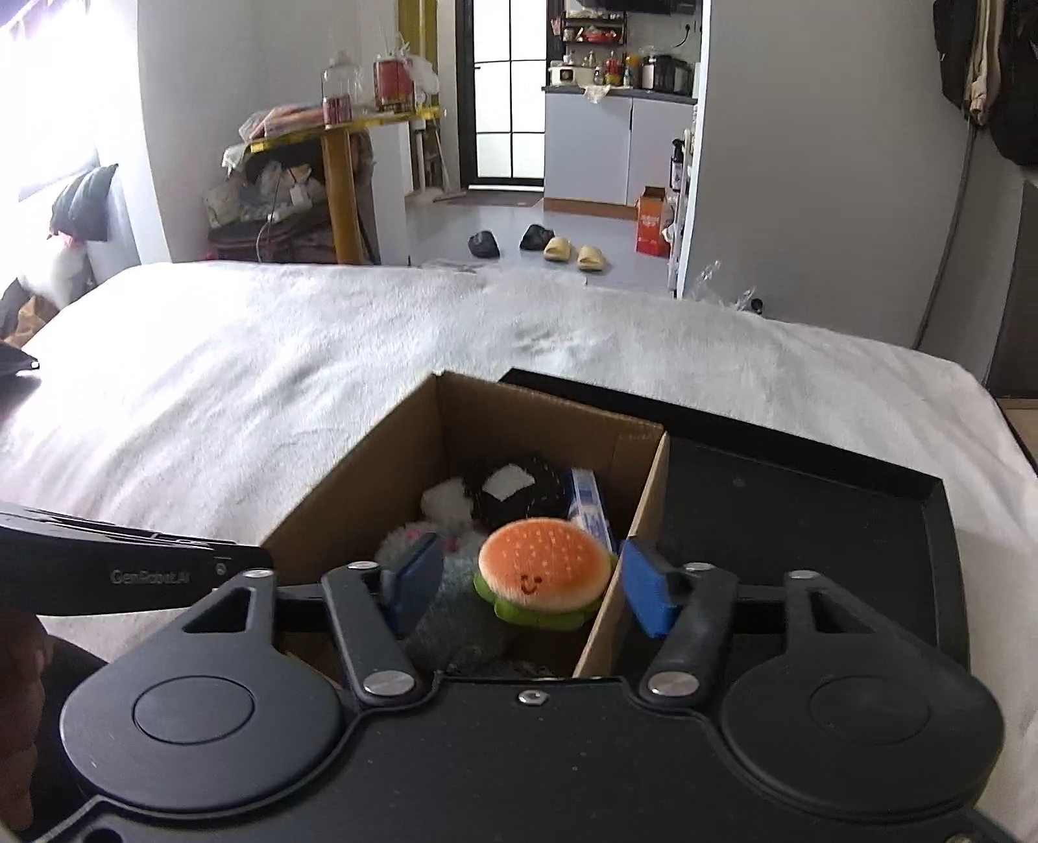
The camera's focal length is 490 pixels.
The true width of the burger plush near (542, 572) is 5.6 cm.
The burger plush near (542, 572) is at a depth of 19.5 cm.
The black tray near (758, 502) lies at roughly 33.9 cm from the camera.
